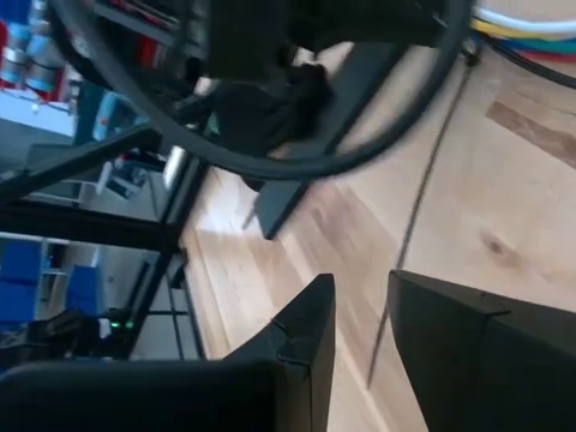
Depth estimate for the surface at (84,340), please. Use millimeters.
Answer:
Looks like 685 millimeters.
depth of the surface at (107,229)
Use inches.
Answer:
21.9 inches, roughly.
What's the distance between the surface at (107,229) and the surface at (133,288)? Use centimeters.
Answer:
Best guess: 18.3 centimeters.
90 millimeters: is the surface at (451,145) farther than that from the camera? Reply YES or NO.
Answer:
YES.
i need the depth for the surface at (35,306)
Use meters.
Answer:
The camera is 3.576 meters from the surface at (35,306).
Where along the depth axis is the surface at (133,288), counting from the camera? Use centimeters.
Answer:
Around 70.4 centimeters.
